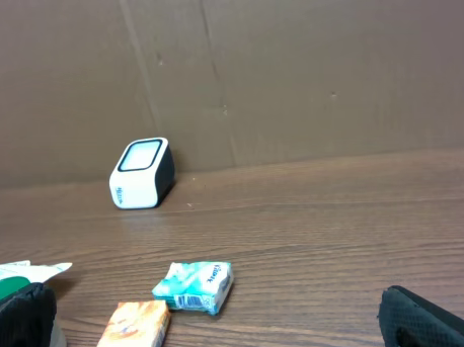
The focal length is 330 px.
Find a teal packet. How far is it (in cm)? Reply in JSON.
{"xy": [194, 286], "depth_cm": 32.5}
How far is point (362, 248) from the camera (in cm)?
37.0
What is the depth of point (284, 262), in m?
0.376
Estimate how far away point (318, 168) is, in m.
0.574
